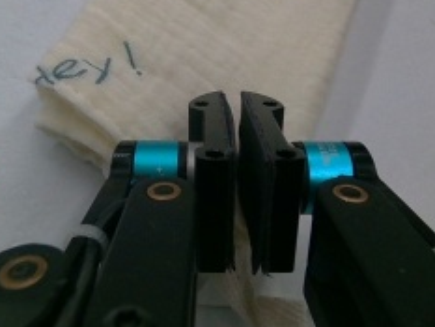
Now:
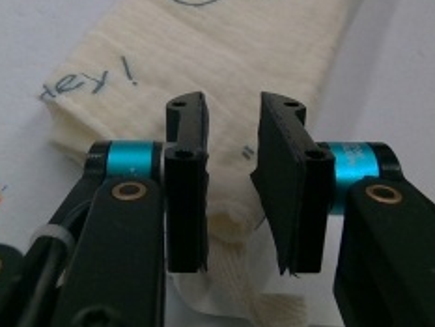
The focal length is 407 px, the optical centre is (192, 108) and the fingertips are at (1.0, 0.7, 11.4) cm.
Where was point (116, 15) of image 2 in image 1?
out of view
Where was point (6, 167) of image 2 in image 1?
out of view
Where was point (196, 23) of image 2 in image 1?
[201, 5]
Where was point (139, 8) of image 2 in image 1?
out of view
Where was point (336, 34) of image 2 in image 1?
[345, 18]
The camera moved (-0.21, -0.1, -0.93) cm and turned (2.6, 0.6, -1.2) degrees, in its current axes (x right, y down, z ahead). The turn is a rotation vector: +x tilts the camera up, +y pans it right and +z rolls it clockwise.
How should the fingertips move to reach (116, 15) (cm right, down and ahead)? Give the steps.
In image 1: out of view, so can't triangulate
Estimated depth ≈ 13.2 cm
Right of the camera = (x − centre x) × depth ÷ focal length = (116 − 192) × 13.2 ÷ 407 = -2.5 cm
Down from the camera = (y − centre y) × depth ÷ focal length = (15 − 108) × 13.2 ÷ 407 = -3.0 cm
From the fingertips = (right, down, depth) − fingertips = (-2.5, -3.0, 13.2) − (1.0, 0.7, 11.4) = (-3.5, -3.7, 1.8) cm
Is that point where the fingertips would close? no
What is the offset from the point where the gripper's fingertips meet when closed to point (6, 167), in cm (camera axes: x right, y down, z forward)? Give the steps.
In image 1: out of view, so can't triangulate
Estimated depth ≈ 12.3 cm
Right of the camera = (x − centre x) × depth ÷ focal length = (6 − 192) × 12.3 ÷ 407 = -5.6 cm
Down from the camera = (y − centre y) × depth ÷ focal length = (167 − 108) × 12.3 ÷ 407 = 1.8 cm
From the fingertips = (right, down, depth) − fingertips = (-5.6, 1.8, 12.3) − (1.0, 0.7, 11.4) = (-6.6, 1.1, 0.9) cm
Is that point where the fingertips would close? no
